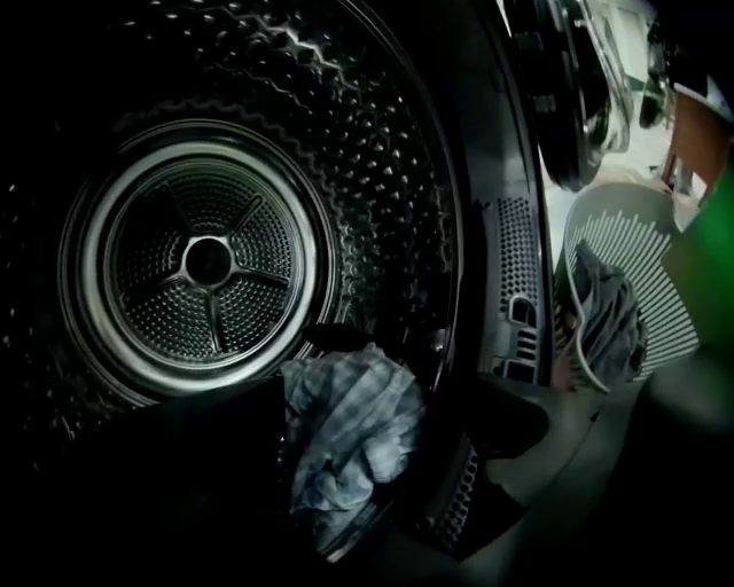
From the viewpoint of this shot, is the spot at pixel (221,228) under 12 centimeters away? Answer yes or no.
No
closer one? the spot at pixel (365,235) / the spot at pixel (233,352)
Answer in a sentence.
I'd say the spot at pixel (233,352).
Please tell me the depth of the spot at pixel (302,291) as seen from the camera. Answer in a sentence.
Its depth is about 40.5 centimeters.
